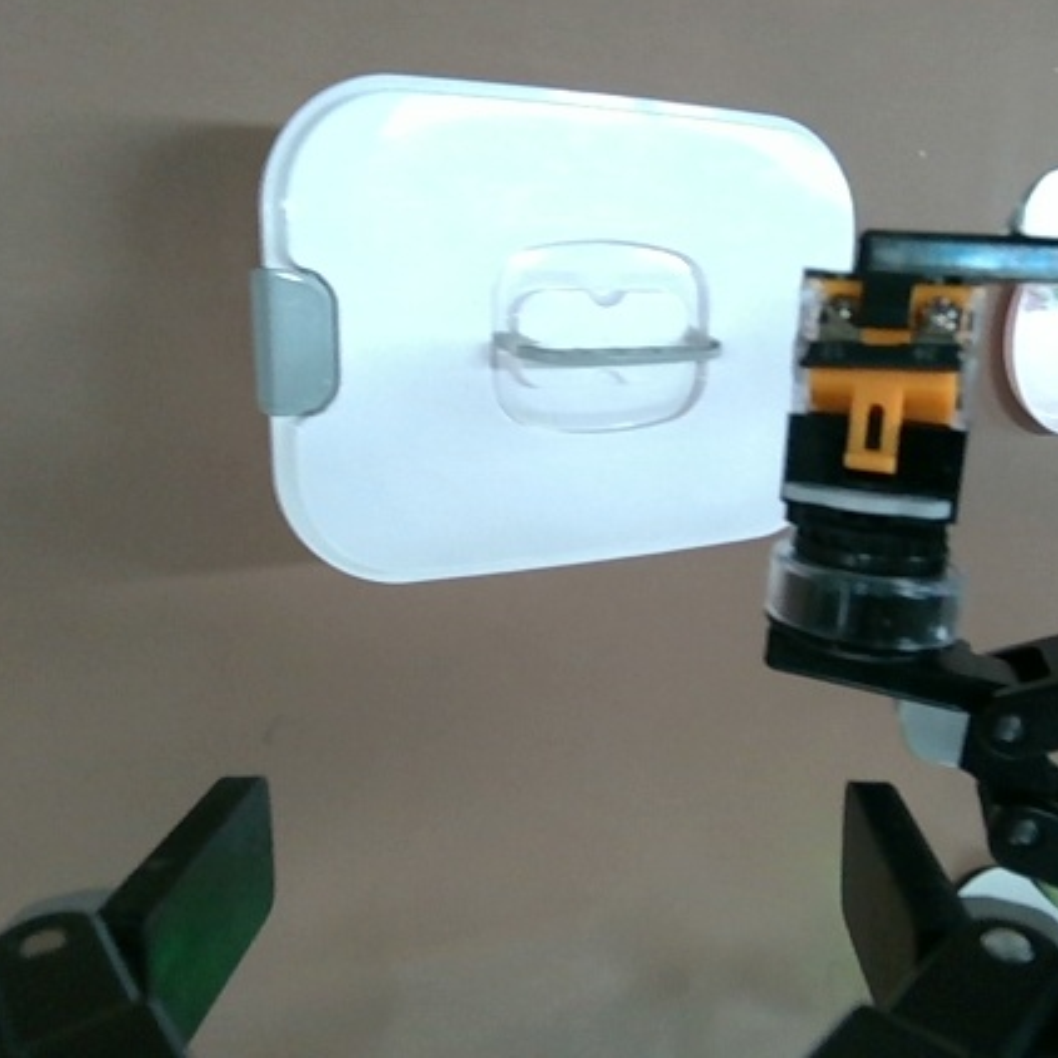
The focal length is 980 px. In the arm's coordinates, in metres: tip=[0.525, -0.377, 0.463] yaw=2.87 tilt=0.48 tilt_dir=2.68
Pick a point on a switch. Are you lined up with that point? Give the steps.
Switch: at (886, 452)
Where the gripper would land: (275, 499)
Error right in the image ≈ 0.076 m
Error up in the image ≈ 0.058 m
Image right, in the arm's axes = (cos(yaw), sin(yaw)) = (cos(2.87), sin(2.87)) = (-0.963, 0.268)
Image up, in the arm's axes = (-sin(yaw), cos(yaw)) = (-0.268, -0.963)
Move = error right × image right + error up × image up = 0.076 × (-0.963, 0.268) + 0.058 × (-0.268, -0.963) = (-0.089, -0.035) m
Target = tip + move = (0.525, -0.377) + (-0.089, -0.035) = (0.436, -0.412) m
Distance to move = √((-0.089)² + (-0.035)²) = 0.096 m
Lined up (within 0.02 m)? 0.096 ≥ 0.02, so no
